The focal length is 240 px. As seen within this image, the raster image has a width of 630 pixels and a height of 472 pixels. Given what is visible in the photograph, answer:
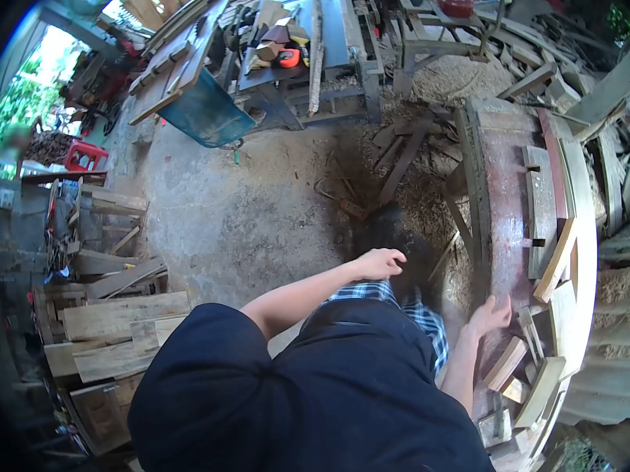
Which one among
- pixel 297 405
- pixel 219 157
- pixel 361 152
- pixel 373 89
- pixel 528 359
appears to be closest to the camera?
pixel 297 405

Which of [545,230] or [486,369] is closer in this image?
[545,230]

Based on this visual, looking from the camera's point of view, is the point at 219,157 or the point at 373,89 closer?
the point at 373,89

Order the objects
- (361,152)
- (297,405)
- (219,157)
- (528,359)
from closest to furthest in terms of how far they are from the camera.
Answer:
1. (297,405)
2. (528,359)
3. (361,152)
4. (219,157)

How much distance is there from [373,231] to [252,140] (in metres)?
0.965

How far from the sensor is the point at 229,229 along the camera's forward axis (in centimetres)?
150.9

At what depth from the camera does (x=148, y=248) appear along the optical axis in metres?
1.718

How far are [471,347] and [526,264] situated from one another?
40.2 cm

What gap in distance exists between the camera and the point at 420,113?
47.99 inches

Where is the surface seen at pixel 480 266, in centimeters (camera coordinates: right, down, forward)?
(52.3, 9.7, 63.6)

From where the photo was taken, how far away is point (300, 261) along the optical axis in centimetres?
136.5

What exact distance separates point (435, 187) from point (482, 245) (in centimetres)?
59.9

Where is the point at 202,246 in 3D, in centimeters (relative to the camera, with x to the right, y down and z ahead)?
(-78.0, 6.7, 155.1)

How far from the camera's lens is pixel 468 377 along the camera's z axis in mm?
333

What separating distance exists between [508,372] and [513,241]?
0.414m

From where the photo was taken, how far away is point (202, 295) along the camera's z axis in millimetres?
1512

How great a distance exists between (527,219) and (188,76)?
127.2 cm

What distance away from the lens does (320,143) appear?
1357 mm

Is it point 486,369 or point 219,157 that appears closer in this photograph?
point 486,369

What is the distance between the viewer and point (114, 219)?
1713mm

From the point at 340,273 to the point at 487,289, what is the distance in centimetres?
50.3

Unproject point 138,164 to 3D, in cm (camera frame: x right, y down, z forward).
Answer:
(-181.1, -71.6, 190.1)

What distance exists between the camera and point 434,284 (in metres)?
1.175
